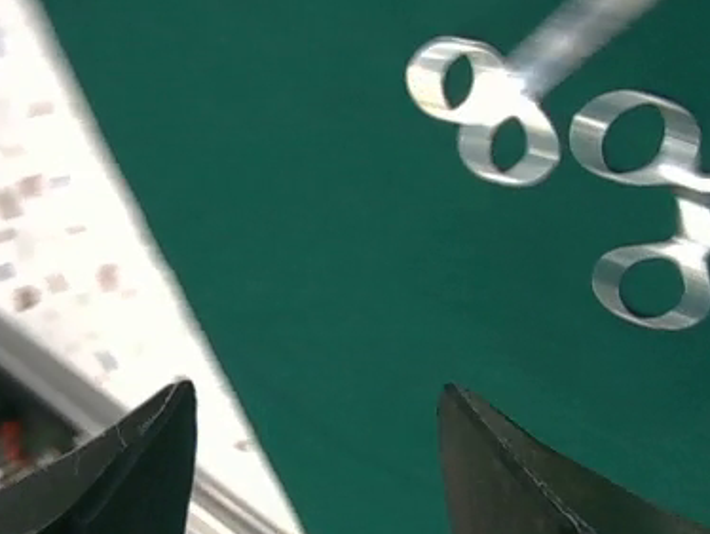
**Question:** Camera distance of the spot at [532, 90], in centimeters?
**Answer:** Approximately 24.6 cm.

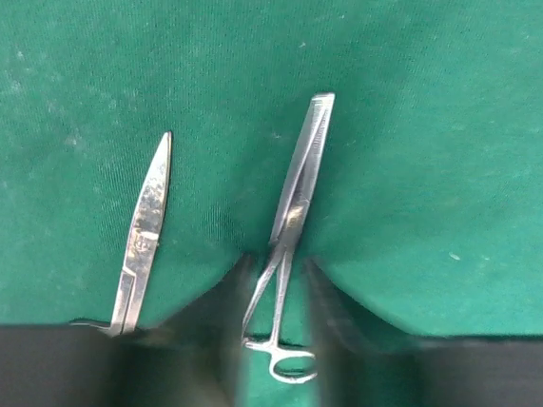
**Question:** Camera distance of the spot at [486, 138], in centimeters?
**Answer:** Approximately 11.3 cm.

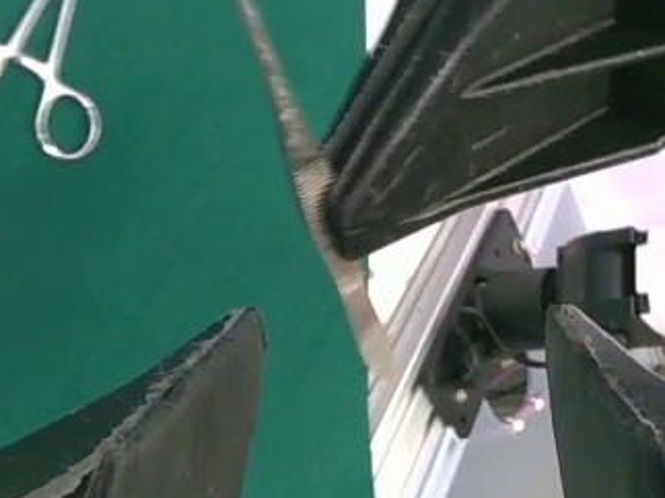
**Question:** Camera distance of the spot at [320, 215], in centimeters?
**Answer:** Approximately 14.5 cm.

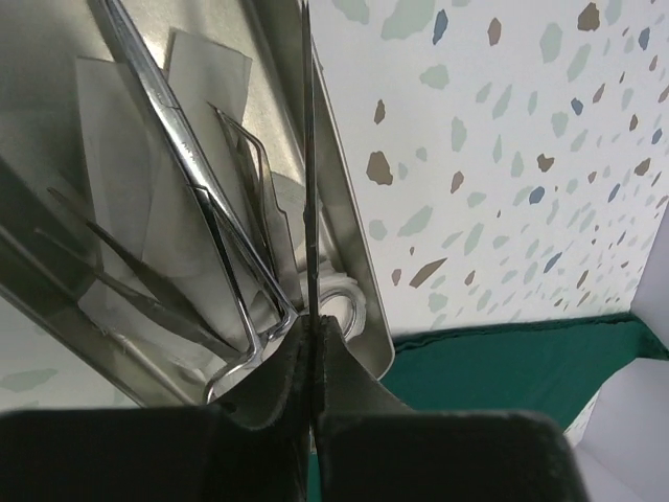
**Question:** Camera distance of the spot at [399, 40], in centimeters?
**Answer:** Approximately 14.3 cm.

